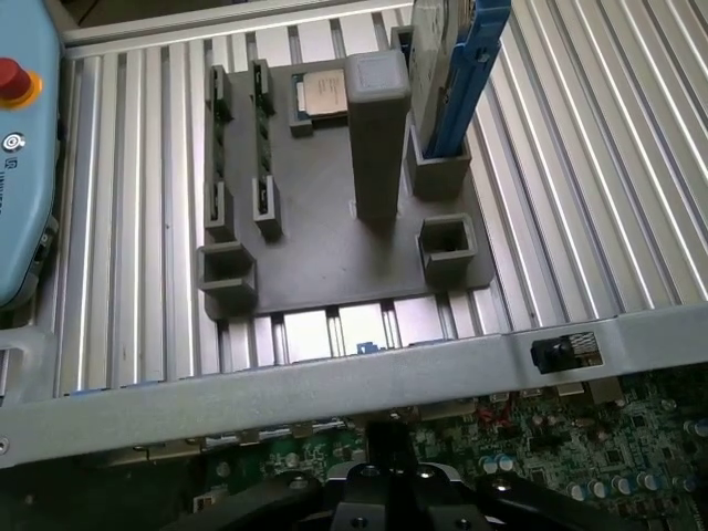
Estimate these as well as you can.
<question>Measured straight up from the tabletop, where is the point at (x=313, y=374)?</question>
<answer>Roughly 0.173 metres</answer>
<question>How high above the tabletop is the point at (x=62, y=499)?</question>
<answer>Roughly 0.136 metres</answer>
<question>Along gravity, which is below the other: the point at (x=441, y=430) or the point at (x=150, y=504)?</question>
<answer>The point at (x=441, y=430)</answer>
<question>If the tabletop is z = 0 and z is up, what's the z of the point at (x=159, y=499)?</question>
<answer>Roughly 0.064 metres</answer>
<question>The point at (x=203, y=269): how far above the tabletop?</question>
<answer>Roughly 0.041 metres</answer>
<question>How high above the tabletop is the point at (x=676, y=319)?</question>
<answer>Roughly 0.173 metres</answer>
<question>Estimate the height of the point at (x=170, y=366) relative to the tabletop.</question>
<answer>Roughly 0.000 metres</answer>
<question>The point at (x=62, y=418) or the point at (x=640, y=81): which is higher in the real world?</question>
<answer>The point at (x=62, y=418)</answer>
